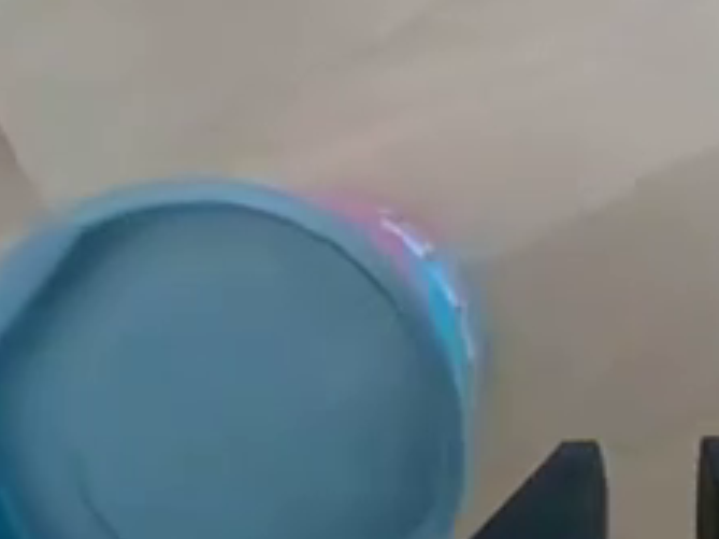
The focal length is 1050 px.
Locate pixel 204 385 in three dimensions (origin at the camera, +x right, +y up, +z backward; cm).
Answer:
(-1.9, -1.5, -13.5)

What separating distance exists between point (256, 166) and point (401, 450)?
0.321ft

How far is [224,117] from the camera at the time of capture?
0.215 meters

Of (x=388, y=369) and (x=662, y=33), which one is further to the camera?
(x=662, y=33)

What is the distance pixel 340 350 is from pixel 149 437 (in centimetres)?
2.7

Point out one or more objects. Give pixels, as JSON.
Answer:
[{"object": "pink label", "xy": [440, 298]}]

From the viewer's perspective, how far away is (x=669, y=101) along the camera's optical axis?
7.96 inches

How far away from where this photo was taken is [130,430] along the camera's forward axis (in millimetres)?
137

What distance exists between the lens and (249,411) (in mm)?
134

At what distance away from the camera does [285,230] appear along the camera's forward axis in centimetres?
13.0

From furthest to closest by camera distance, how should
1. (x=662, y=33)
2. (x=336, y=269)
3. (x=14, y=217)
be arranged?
1. (x=14, y=217)
2. (x=662, y=33)
3. (x=336, y=269)

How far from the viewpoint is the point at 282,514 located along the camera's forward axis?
5.30 inches

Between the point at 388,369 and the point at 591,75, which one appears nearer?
the point at 388,369

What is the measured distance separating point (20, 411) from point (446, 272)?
9.5cm

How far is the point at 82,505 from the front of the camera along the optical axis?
139 millimetres

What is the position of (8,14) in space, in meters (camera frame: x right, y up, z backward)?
(-0.067, 0.050, -0.220)

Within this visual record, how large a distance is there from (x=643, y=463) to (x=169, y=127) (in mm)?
117

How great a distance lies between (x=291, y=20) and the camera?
0.695ft
